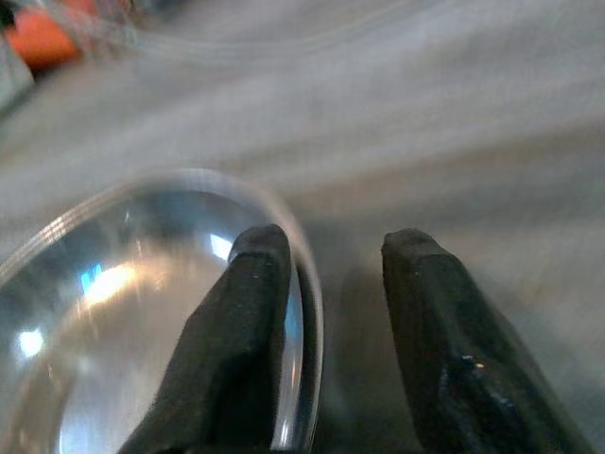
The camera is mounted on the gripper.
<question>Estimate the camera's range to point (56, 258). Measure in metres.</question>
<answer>0.168 m</answer>
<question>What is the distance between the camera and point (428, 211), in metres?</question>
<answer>0.131 m</answer>
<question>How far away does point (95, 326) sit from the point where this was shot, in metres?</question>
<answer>0.166 m</answer>
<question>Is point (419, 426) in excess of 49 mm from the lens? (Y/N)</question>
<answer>Y</answer>
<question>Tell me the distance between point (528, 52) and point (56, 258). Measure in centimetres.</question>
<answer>22.2 cm</answer>
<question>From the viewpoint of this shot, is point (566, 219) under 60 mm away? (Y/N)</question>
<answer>N</answer>
